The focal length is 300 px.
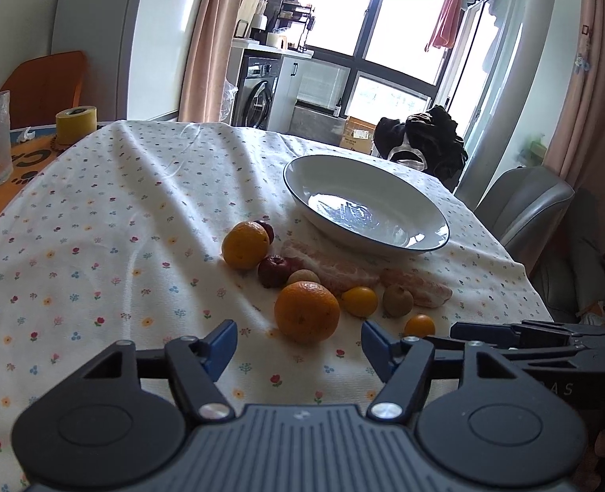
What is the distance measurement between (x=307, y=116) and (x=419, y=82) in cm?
114.7

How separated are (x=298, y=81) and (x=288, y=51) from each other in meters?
0.55

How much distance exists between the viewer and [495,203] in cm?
111.5

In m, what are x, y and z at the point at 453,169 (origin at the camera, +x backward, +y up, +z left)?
(-1.154, 0.346, -0.672)

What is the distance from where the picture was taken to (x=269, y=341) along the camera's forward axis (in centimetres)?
18.9

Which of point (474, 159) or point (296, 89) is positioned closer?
point (474, 159)

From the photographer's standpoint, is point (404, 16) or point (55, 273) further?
point (404, 16)

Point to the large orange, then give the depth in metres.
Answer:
(307, 312), 0.184 metres

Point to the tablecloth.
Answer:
[106,237]

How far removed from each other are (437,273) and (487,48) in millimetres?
2170

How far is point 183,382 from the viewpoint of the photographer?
0.222ft

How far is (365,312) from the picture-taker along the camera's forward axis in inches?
8.83

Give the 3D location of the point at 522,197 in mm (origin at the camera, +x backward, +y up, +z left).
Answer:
(-958, 207, -911)

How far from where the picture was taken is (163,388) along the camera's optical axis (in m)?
0.14

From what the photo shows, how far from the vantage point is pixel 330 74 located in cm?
253.0

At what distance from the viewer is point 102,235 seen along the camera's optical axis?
0.22m

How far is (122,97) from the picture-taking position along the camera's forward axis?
0.75 metres

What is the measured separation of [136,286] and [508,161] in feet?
4.90

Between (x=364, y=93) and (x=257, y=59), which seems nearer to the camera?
(x=257, y=59)
